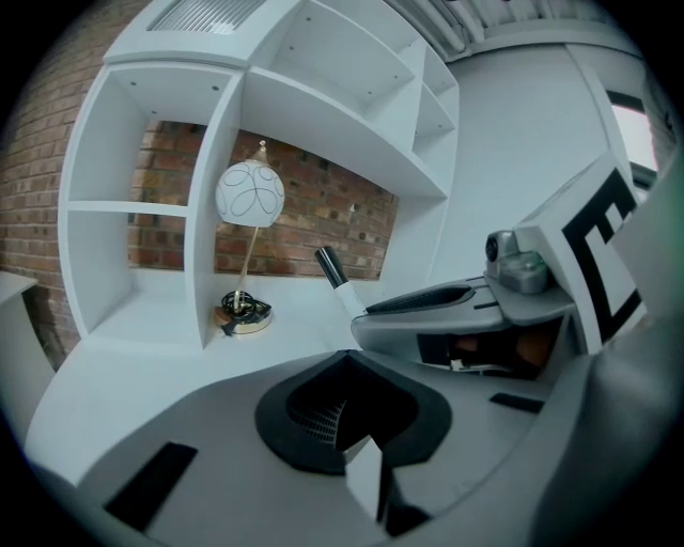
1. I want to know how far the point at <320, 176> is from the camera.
22.0 inches
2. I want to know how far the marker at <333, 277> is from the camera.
5.4 inches
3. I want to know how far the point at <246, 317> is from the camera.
12.4 inches
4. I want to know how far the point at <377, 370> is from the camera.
3.0 inches
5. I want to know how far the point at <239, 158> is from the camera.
15.7 inches
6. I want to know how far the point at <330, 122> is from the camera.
11.3 inches
